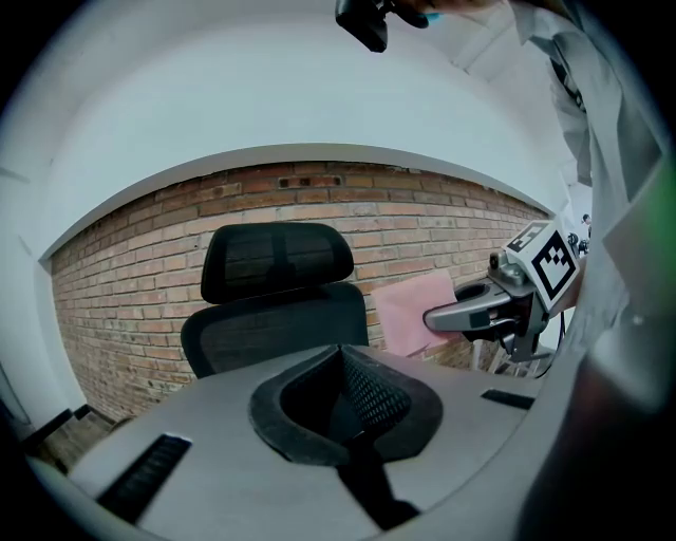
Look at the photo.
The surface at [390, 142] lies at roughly 0.455 m from the camera.
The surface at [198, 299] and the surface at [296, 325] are 0.395 m apart.
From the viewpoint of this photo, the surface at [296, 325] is 0.426 m away.
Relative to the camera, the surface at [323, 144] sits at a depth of 0.419 m.
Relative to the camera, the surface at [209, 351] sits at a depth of 0.292 m.
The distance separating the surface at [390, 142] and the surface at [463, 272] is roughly 0.706 m.
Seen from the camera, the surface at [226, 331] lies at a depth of 0.329 m.
